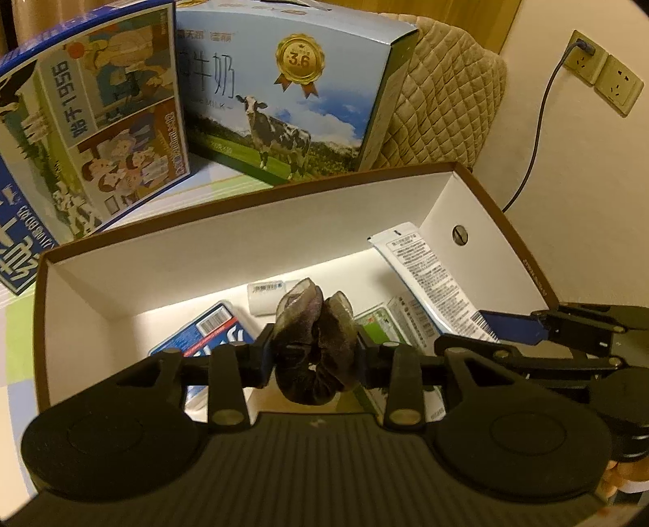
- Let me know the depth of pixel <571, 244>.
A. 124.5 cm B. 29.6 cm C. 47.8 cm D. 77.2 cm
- C
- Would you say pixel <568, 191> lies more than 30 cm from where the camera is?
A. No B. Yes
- B
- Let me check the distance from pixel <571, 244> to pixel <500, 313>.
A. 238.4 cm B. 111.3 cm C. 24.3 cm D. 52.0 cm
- D
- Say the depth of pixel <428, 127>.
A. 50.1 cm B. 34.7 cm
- A
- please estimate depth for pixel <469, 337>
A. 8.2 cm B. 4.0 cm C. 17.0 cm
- C
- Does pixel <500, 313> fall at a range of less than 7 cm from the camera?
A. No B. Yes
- A
